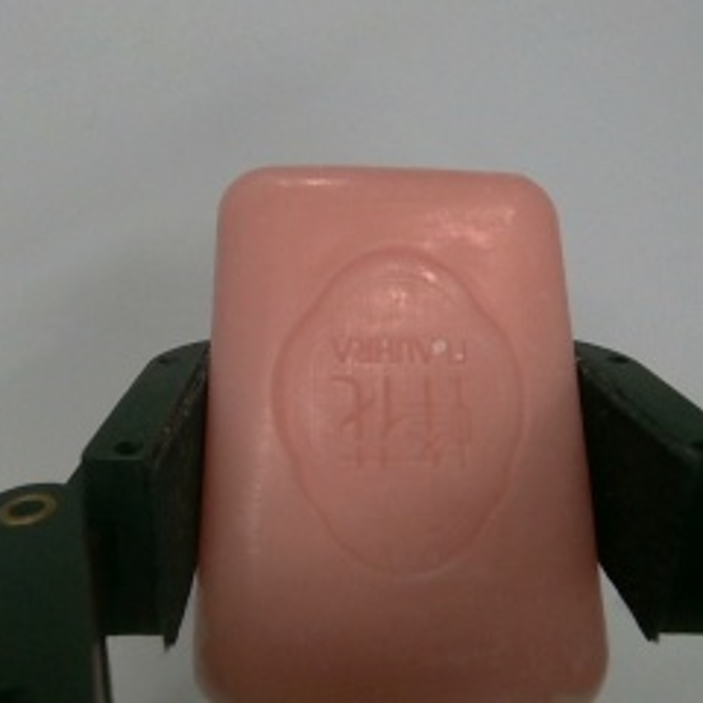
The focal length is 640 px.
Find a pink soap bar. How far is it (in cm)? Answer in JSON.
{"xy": [399, 584], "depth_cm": 7.6}
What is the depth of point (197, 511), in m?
0.083
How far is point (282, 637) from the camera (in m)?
0.074
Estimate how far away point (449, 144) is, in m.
0.201
